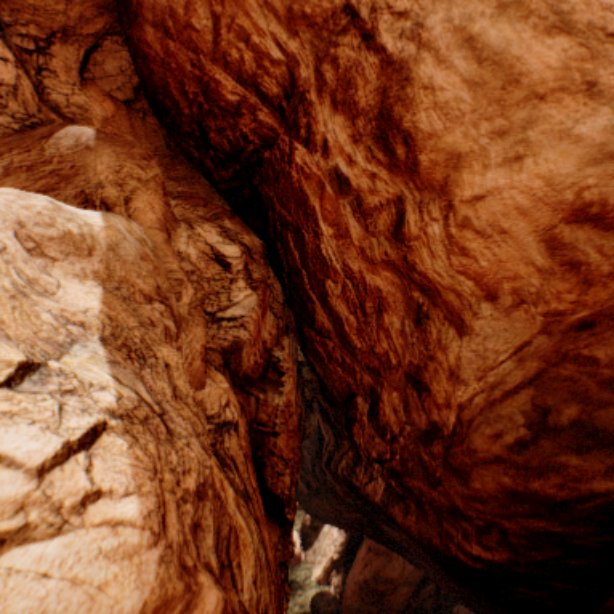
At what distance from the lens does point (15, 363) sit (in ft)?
20.8

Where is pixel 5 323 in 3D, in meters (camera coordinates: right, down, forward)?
(-3.60, 0.13, 6.83)

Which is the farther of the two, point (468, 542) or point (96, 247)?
point (468, 542)

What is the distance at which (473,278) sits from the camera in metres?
11.1

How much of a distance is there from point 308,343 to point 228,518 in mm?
9030

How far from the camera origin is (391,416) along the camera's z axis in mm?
14698

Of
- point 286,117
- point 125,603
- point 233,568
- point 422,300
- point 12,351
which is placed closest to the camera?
point 125,603

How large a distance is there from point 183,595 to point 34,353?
10.5 feet

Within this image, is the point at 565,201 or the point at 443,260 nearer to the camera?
the point at 565,201

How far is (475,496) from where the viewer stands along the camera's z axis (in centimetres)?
1323

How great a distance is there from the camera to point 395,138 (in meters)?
10.9

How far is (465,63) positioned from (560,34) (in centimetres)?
189

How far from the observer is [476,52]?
9.26 metres

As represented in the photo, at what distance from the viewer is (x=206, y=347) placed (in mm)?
12512

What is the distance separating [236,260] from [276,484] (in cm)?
634

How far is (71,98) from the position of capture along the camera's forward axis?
15.6 meters

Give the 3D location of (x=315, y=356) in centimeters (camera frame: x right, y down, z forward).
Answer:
(36, 153, 1720)

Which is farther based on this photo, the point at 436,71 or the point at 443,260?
the point at 443,260

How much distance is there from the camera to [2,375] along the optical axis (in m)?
6.11

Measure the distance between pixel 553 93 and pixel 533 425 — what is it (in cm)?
745

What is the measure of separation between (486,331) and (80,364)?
330 inches

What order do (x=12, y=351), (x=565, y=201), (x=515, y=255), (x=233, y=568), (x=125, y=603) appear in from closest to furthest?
(x=125, y=603)
(x=12, y=351)
(x=233, y=568)
(x=565, y=201)
(x=515, y=255)

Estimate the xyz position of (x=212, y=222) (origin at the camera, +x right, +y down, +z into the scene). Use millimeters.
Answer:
(-2770, -2638, 15755)
